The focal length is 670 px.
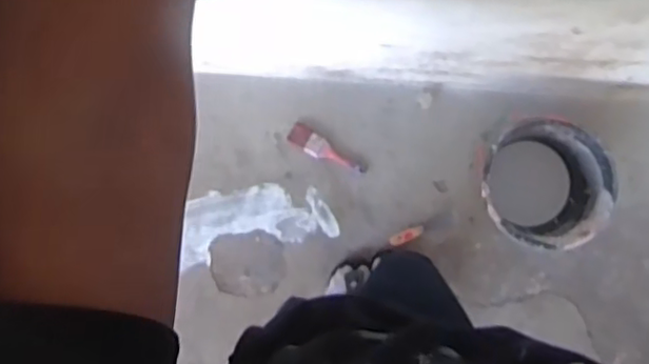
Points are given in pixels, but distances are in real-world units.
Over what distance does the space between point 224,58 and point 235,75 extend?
0.050 meters

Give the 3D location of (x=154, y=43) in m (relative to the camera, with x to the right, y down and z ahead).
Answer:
(-0.062, -0.050, 0.241)

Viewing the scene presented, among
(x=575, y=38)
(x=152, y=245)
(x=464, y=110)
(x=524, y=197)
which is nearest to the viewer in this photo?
(x=152, y=245)

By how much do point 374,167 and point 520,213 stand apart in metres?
0.662

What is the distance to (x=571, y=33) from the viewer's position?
1.114m

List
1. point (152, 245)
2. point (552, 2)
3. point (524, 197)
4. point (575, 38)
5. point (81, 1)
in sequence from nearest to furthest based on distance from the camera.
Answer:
point (81, 1) → point (152, 245) → point (552, 2) → point (575, 38) → point (524, 197)

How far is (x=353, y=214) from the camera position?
1636 millimetres

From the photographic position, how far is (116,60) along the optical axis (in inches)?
8.99

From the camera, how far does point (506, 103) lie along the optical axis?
5.215 ft

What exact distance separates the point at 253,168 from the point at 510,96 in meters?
0.639

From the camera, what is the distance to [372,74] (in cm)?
152.5

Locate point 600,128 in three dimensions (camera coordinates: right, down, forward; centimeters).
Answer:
(71.4, -13.9, 173.3)

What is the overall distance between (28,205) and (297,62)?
132.3cm

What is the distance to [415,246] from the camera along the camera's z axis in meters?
1.603

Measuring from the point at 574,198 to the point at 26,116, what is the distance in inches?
59.78

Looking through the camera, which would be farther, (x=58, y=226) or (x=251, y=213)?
(x=251, y=213)

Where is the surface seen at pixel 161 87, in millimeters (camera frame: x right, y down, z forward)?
(-60, -35, 246)

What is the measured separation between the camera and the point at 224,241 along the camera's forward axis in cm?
161.2

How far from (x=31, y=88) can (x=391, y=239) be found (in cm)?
143.8

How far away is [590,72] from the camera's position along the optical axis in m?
1.379

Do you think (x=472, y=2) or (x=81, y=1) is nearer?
(x=81, y=1)

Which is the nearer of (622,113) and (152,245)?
(152,245)

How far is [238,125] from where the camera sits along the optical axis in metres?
1.623
